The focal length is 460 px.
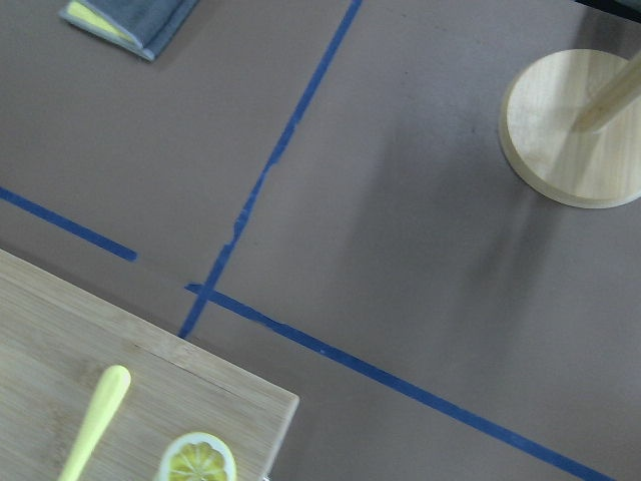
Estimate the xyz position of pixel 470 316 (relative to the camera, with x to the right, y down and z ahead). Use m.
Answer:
(0.123, 0.064, 0.385)

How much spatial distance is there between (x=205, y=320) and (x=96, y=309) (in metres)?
0.09

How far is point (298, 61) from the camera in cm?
45.1

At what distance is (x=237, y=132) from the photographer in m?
0.44

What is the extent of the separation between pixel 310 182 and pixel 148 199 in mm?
150

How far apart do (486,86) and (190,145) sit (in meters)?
0.28

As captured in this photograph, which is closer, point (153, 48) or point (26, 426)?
point (26, 426)

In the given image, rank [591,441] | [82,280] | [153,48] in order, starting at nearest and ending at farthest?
[591,441]
[82,280]
[153,48]

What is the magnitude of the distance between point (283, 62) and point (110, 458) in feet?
1.24

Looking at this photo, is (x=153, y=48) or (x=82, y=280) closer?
(x=82, y=280)

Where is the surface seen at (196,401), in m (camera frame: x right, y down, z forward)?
(-0.099, 0.128, 0.367)

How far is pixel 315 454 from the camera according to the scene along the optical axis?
0.37 metres

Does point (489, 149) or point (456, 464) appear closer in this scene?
point (456, 464)

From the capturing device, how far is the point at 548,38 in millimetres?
441

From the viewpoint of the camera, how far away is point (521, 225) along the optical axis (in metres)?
0.40

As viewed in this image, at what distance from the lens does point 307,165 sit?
1.394ft

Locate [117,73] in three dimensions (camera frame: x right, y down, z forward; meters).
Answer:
(-0.203, -0.164, 0.460)

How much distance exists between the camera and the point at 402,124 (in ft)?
1.41

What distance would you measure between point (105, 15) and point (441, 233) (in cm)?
38.8

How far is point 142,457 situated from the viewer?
0.36 meters

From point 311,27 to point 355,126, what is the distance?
0.12 m

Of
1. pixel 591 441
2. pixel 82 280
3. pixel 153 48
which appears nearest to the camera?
pixel 591 441

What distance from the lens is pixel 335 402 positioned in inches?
14.78
